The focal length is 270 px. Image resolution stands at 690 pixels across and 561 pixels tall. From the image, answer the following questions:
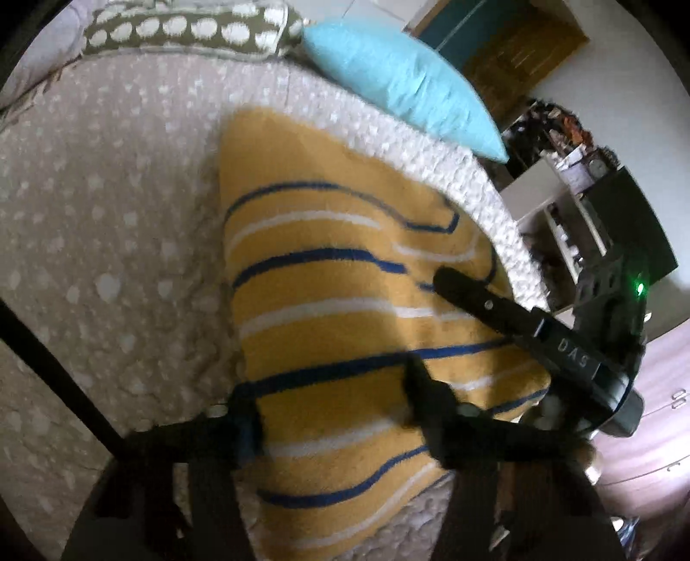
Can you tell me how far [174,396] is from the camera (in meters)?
0.111

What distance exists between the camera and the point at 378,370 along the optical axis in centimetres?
10.9

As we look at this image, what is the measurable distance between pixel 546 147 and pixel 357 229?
2.139 metres

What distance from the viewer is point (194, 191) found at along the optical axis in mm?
165

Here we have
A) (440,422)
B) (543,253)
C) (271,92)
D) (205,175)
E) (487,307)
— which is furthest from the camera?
(543,253)

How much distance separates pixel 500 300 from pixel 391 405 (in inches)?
3.52

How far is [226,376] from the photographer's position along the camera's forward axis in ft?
0.424

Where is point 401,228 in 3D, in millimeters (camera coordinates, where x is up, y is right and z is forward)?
(40, 38, 169)

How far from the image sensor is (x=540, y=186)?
47.39 inches

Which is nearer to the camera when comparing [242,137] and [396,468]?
[396,468]

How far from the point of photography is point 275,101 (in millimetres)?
264

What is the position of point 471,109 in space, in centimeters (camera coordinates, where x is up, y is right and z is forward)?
(31.7, 22.5, 34.8)

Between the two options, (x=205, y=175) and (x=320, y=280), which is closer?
(x=320, y=280)

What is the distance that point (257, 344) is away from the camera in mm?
108

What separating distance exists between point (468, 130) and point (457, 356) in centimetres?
41.6

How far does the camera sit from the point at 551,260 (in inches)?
51.49

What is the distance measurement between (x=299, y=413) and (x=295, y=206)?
96 mm
